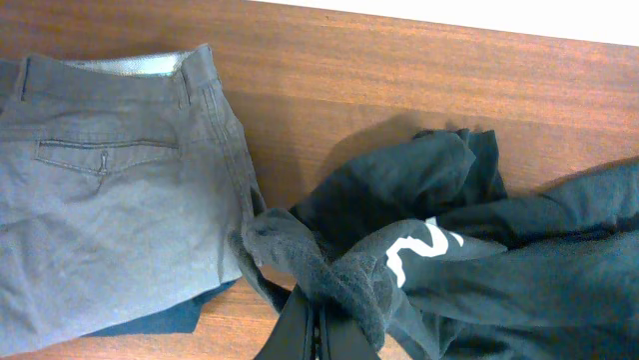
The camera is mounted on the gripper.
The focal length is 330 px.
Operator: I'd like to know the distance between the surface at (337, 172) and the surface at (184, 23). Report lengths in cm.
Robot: 30.5 centimeters
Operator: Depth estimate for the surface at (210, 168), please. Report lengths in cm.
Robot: 31.5 centimeters
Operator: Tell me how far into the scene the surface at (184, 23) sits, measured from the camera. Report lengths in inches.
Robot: 17.8 inches
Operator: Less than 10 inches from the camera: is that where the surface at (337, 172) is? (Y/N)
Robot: N
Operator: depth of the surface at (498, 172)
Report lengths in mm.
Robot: 424 millimeters
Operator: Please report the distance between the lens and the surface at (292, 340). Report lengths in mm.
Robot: 61 millimeters
